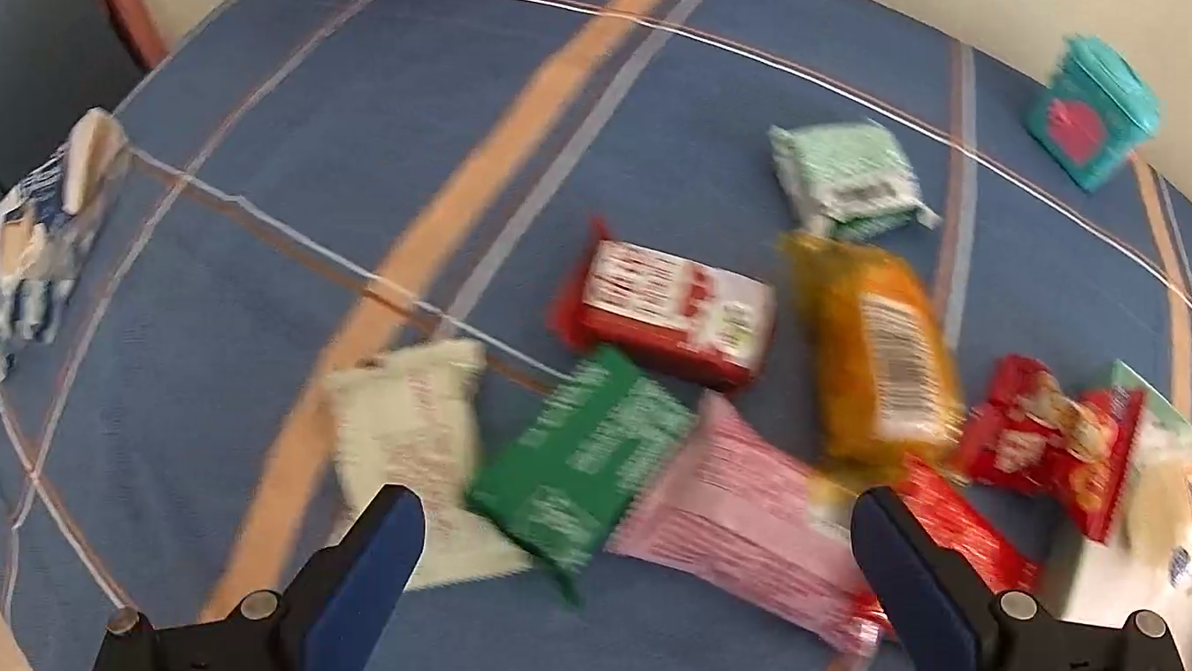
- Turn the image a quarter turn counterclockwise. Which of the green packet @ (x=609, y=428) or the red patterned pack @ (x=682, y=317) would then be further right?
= the green packet
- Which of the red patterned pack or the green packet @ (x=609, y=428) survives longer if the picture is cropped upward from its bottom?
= the red patterned pack
